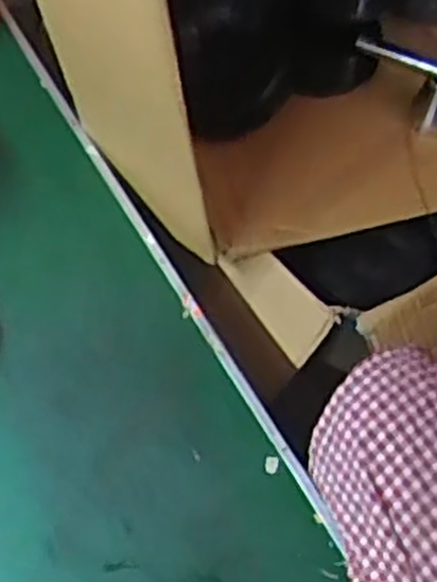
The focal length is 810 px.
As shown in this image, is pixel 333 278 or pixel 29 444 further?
pixel 333 278

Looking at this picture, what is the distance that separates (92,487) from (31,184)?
332mm

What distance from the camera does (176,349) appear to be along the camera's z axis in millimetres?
717

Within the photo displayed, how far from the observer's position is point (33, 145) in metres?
0.860

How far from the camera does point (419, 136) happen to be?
0.907m

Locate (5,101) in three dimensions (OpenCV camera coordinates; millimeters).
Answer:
(-232, -205, 898)

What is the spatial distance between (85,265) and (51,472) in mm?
212

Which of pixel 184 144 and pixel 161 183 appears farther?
pixel 161 183

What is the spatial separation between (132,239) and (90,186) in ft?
0.279

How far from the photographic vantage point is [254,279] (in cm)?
81.4

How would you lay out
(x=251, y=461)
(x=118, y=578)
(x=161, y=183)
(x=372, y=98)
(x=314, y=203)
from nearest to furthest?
(x=118, y=578)
(x=251, y=461)
(x=161, y=183)
(x=314, y=203)
(x=372, y=98)

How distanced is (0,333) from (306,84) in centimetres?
45.4

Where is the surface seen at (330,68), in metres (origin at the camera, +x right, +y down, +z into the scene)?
(0.123, -0.245, 0.942)

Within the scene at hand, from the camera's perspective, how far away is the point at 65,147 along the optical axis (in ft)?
2.834

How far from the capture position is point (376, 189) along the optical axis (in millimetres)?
865

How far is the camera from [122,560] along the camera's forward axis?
1.958ft

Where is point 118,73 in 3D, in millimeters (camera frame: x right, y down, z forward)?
(-90, -191, 741)

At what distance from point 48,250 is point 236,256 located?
18.3 cm

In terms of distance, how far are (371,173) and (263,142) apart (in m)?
0.118

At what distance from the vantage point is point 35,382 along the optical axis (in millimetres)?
691

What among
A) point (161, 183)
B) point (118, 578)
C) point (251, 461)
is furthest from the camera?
point (161, 183)

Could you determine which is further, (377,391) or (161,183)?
(161,183)

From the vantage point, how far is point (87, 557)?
59.6cm
